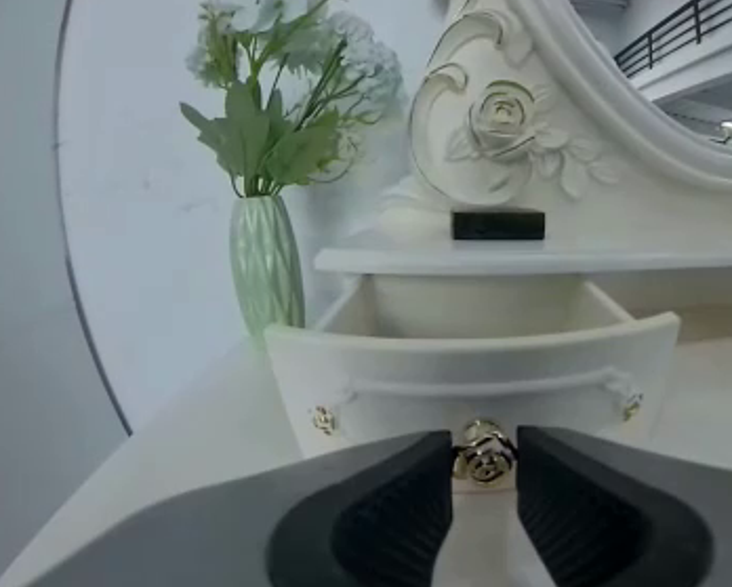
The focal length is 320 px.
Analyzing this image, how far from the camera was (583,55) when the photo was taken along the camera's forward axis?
18.7cm

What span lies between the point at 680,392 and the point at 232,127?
0.353m

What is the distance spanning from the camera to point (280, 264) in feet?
0.823

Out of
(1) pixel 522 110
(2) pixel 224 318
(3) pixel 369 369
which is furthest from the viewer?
(2) pixel 224 318

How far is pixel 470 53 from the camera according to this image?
0.228 m

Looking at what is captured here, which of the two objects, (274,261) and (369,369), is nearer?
(369,369)

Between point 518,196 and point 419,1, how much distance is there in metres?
0.220

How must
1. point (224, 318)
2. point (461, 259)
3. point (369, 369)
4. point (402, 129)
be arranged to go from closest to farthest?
point (369, 369) < point (461, 259) < point (402, 129) < point (224, 318)

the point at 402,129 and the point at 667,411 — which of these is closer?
the point at 667,411

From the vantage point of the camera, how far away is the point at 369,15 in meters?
0.259

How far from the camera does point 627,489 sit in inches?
1.98

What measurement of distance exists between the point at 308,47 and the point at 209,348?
0.409 m

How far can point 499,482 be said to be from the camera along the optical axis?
9.9cm

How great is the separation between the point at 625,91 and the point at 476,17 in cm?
15.2

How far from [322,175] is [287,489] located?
0.227m

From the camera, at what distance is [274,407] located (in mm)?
213

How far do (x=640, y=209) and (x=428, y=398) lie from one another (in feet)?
0.951

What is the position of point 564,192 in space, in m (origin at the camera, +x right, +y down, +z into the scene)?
(0.179, -0.095, 0.243)

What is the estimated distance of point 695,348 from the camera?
16.9 centimetres

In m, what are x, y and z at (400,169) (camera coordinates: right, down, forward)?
(0.028, -0.118, 0.291)

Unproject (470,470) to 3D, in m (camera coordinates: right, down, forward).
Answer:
(0.033, 0.064, 0.102)

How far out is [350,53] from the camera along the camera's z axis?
0.173 meters
